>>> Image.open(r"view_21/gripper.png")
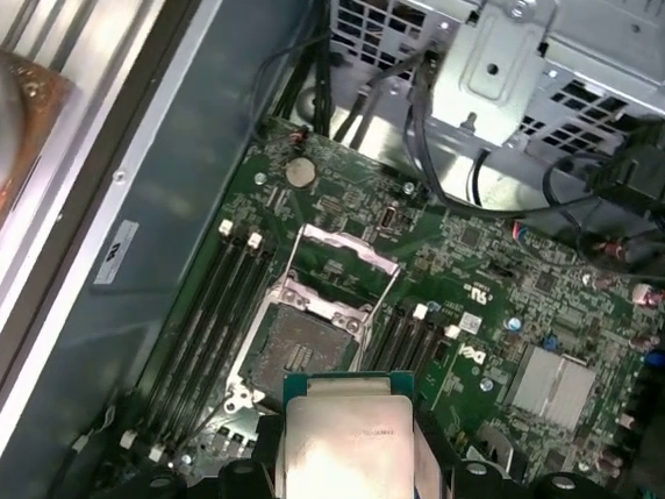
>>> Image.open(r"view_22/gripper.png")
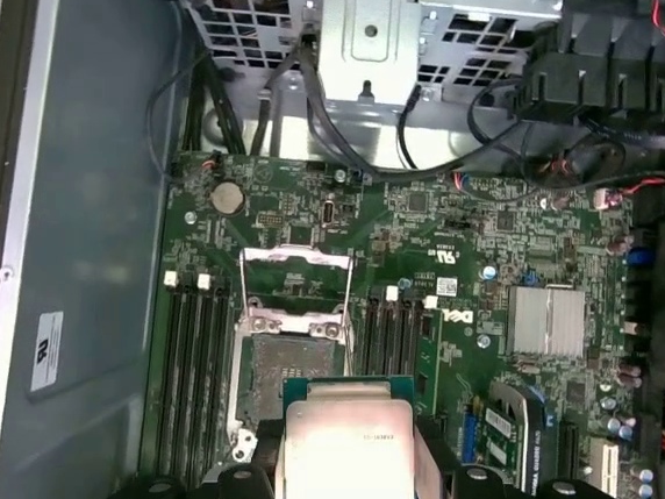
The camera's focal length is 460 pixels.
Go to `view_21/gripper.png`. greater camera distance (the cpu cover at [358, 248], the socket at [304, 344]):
socket
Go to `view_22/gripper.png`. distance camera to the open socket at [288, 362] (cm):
29
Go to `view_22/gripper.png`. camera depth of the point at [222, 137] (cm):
32
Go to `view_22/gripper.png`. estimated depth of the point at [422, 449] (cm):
14
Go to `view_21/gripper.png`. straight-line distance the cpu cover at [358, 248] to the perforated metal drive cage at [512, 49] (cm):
13
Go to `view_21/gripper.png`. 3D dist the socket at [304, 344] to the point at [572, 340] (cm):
18
